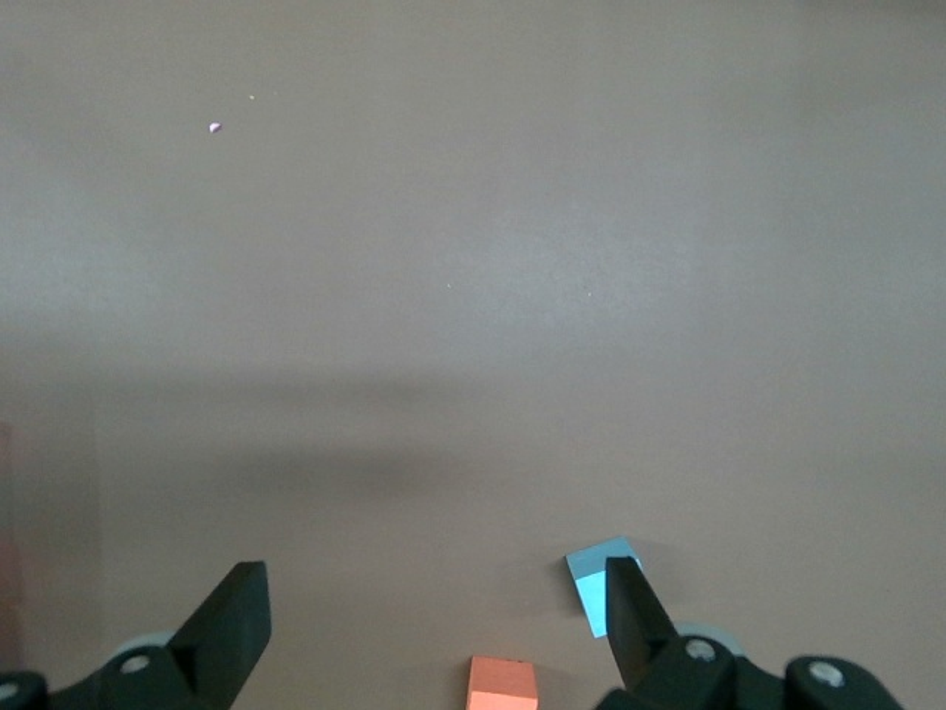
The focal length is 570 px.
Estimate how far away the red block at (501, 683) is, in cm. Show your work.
Actual size ≈ 6.5 cm
Opposite edges: (469, 683), (535, 683)
Size in the image = 535 - 469 = 66 px
Depth = focal length × actual size / size in the image = 570 × 6.5 / 66 = 56.1 cm
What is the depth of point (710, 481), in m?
0.571
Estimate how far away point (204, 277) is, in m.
0.555
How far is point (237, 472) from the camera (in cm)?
56.8
